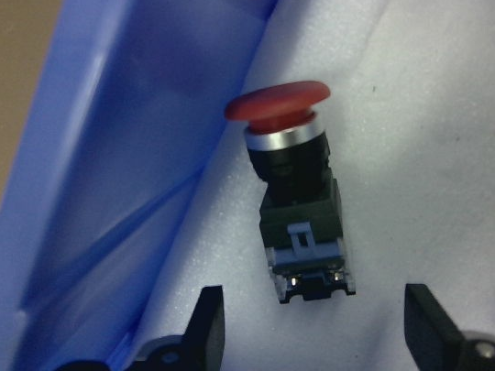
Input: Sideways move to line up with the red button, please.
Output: left by 1.4 cm
